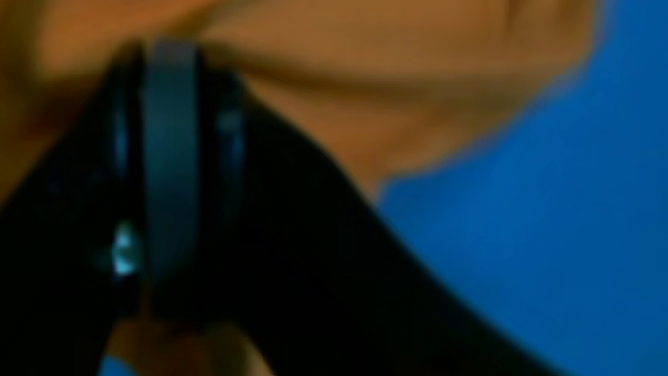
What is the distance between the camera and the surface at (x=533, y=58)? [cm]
The surface at (x=533, y=58) sits about 17.2 cm away.
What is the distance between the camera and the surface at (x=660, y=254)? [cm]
The surface at (x=660, y=254) sits about 18.3 cm away.
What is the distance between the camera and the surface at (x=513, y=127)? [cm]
The surface at (x=513, y=127) sits about 18.4 cm away.
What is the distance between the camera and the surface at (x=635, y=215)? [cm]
The surface at (x=635, y=215) sits about 18.3 cm away.
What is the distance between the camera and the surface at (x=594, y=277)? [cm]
The surface at (x=594, y=277) sits about 18.2 cm away.
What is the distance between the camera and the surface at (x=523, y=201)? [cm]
The surface at (x=523, y=201) sits about 18.3 cm away.
